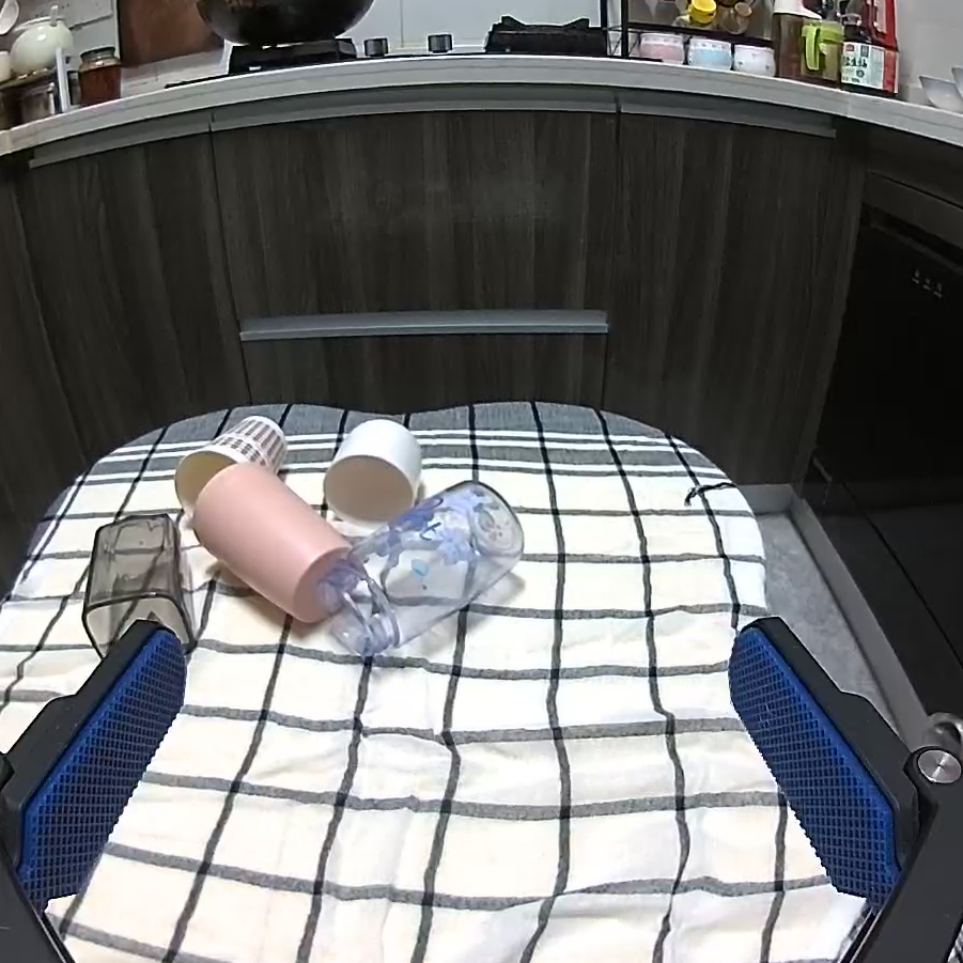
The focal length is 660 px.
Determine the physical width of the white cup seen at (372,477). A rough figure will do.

63 mm

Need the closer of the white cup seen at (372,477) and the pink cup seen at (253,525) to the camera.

the pink cup

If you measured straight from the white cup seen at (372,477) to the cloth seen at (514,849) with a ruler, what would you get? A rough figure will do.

275 mm

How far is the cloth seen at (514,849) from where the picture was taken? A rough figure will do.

274 mm

